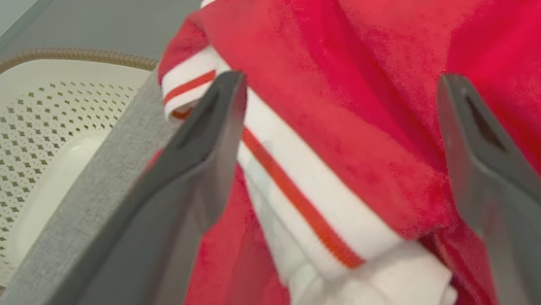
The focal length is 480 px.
Range to the striped white cuff @ 327,232? -> 10.6 cm
Can you tell if point 530,186 is more than 10 cm away from the camera? -> no
Give me the range from the camera to point 107,277. -> 6.9 cm
How far off is point 99,200 from whoever took this picture? -> 22.1 cm
Give the depth of point 190,191 relative to the camera. -> 8.1 cm
